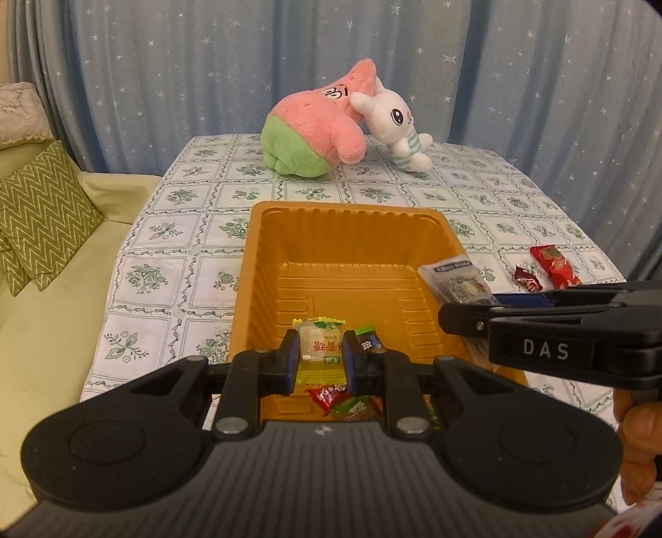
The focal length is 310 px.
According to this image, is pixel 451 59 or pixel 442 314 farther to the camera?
pixel 451 59

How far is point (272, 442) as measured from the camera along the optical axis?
55 millimetres

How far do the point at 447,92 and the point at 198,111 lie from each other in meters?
0.68

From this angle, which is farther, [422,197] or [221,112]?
[221,112]

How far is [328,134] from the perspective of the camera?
0.42 metres

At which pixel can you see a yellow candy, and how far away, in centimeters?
(320, 352), 13.5 centimeters

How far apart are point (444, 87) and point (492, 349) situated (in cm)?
69.4

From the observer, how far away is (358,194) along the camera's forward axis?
456mm

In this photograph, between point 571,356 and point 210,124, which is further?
point 210,124

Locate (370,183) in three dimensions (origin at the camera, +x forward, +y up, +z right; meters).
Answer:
(0.488, 0.127, 0.079)

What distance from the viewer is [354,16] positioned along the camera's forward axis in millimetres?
570

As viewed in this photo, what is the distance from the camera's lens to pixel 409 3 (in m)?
0.52

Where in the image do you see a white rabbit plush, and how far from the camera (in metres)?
[397,128], 0.465 metres

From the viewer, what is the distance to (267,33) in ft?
2.09

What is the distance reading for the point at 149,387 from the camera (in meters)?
0.07

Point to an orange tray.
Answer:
[348, 232]

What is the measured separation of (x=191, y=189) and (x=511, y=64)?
2.674 feet

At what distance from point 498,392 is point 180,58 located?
964mm

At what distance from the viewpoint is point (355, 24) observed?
584 millimetres

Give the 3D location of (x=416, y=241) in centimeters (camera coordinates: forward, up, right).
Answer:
(33.8, 2.3, 10.6)
